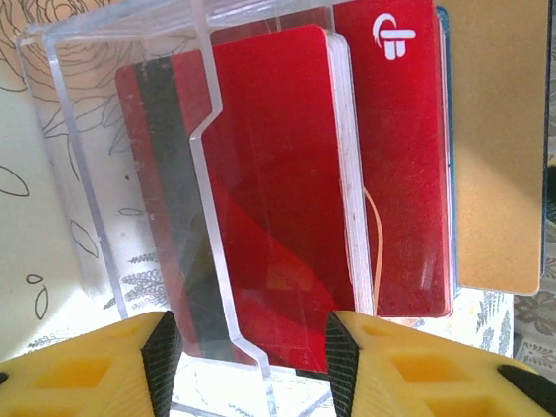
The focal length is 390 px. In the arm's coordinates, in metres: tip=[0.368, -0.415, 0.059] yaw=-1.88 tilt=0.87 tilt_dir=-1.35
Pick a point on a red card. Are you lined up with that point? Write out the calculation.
Red card: pixel (390, 30)
Where the gripper would land if lowered straight down: (217, 315)
Error right in the image: about 0.029 m
Error up in the image: about 0.073 m
Image right, in the arm's axes = (cos(yaw), sin(yaw)) = (cos(-1.88), sin(-1.88)) = (-0.304, -0.953)
Image up, in the arm's axes = (-sin(yaw), cos(yaw)) = (0.953, -0.304)
Move = error right * image right + error up * image up = 0.029 * (-0.304, -0.953) + 0.073 * (0.953, -0.304) = (0.061, -0.050) m
Target = tip + move = (0.368, -0.415) + (0.061, -0.050) = (0.429, -0.465) m
Distance to move = sqrt(0.061^2 + (-0.050)^2) = 0.079 m
Lined up (within 0.02 m)? 0.079 >= 0.02, so no
